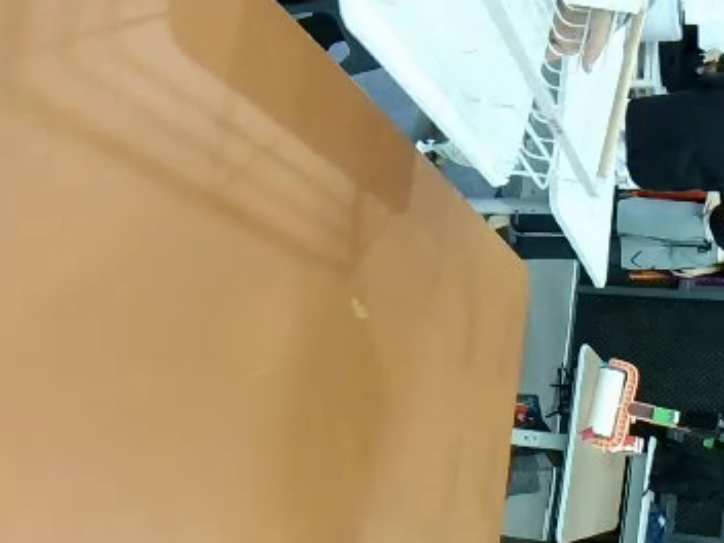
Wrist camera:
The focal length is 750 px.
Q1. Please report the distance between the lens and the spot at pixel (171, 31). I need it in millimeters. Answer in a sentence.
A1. From the viewpoint of this photo, the spot at pixel (171, 31) is 501 millimeters away.

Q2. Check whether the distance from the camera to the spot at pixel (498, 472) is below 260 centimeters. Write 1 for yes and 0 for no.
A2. 1

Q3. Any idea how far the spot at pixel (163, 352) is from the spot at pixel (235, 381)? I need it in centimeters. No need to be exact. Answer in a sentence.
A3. A string stretched from the spot at pixel (163, 352) to the spot at pixel (235, 381) would measure 9 centimeters.

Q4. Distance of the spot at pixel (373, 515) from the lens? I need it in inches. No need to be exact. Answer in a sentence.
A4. Measured from the camera, the spot at pixel (373, 515) is 31 inches away.

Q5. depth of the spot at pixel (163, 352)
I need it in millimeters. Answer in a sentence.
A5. The spot at pixel (163, 352) sits 507 millimeters from the camera.

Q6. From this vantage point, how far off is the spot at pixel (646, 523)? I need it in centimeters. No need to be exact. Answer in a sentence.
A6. Along the camera's viewing axis, the spot at pixel (646, 523) is 288 centimeters out.

